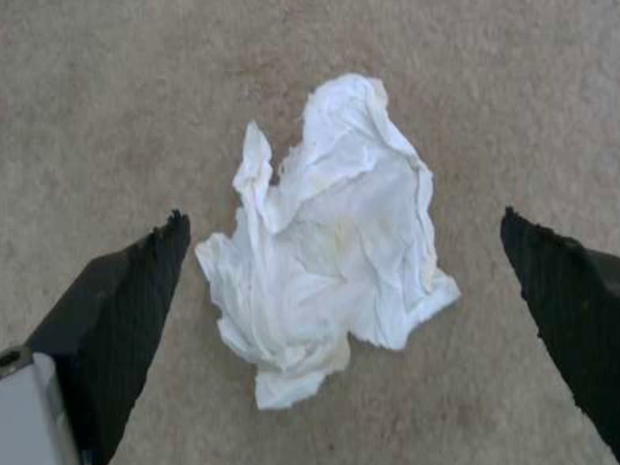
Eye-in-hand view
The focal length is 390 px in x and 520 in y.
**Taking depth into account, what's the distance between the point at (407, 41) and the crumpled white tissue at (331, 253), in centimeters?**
Close to 9.8 centimeters.

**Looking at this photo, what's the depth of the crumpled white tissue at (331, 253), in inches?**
Roughly 6.7 inches.

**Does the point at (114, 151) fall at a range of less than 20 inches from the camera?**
Yes

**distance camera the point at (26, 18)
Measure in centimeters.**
Roughly 23.5 centimeters from the viewpoint.

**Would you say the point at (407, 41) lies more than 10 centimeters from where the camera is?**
Yes

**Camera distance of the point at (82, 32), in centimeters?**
Around 22.8 centimeters.

